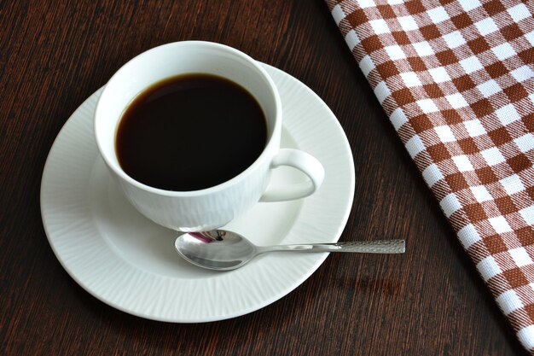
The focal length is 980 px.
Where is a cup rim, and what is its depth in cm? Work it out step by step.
Location: (223, 183)
Edges: (102, 158), (278, 95)
Size in pixels = sqrt((278 - 102)^2 + (158 - 95)^2) = 187 px
True size ≈ 8.6 cm
Distance from the camera = focal length * true size / size in pixels = 980 * 8.6 / 187 = 45.1 cm
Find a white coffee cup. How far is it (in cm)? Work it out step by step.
Location: (223, 193)
Edges: (120, 68), (287, 200)
Size in pixels = sqrt((287 - 120)^2 + (200 - 68)^2) = 213 px
True size ≈ 10.2 cm
Distance from the camera = focal length * true size / size in pixels = 980 * 10.2 / 213 = 46.9 cm
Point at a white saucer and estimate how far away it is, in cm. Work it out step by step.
Location: (148, 247)
Edges: (51, 244), (351, 201)
Size in pixels = sqrt((351 - 51)^2 + (244 - 201)^2) = 303 px
True size ≈ 15.3 cm
Distance from the camera = focal length * true size / size in pixels = 980 * 15.3 / 303 = 49.5 cm
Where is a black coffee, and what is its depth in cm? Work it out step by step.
Location: (190, 132)
Edges: (115, 148), (264, 119)
Size in pixels = sqrt((264 - 115)^2 + (148 - 119)^2) = 152 px
True size ≈ 7.5 cm
Distance from the camera = focal length * true size / size in pixels = 980 * 7.5 / 152 = 48.4 cm
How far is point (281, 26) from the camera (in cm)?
58.6
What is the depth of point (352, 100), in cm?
55.8
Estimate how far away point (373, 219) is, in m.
0.52
